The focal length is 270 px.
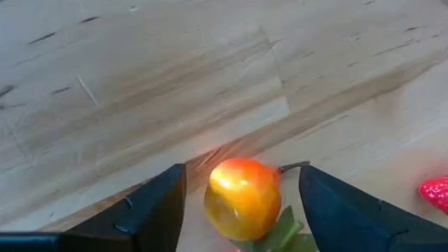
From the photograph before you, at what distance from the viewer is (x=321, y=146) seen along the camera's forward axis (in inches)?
5.12

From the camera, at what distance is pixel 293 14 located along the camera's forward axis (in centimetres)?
11.4

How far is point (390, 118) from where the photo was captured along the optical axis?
139 mm

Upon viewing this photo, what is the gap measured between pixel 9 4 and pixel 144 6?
0.140ft

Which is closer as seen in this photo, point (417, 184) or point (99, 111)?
point (99, 111)

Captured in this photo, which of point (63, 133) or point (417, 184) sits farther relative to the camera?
point (417, 184)

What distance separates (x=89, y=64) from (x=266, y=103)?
71 mm

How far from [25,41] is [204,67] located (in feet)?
0.204

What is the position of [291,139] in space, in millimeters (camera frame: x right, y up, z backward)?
(30, -6, -125)

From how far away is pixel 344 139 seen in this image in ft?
0.436

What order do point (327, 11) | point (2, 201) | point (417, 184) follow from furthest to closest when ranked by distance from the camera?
point (417, 184) → point (327, 11) → point (2, 201)

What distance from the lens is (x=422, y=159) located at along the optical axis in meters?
0.150

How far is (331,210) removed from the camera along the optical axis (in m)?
0.079

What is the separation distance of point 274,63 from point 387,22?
6.0 centimetres

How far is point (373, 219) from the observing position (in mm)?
63

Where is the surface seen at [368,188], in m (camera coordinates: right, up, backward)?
(0.076, -0.033, -0.143)

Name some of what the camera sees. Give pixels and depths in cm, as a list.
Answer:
- small orange-yellow fruit (239,200): 9.7 cm

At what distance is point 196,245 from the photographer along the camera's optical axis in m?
0.120
